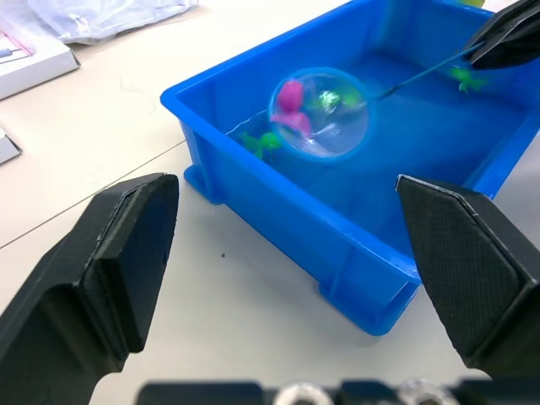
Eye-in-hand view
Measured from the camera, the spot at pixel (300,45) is 0.266m away.
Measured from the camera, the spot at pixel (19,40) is 0.415m away.
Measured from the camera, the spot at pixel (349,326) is 0.194m away.
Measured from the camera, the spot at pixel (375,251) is 0.143m away.
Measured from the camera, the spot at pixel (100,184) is 0.272m away.
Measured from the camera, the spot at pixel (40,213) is 0.256m away.
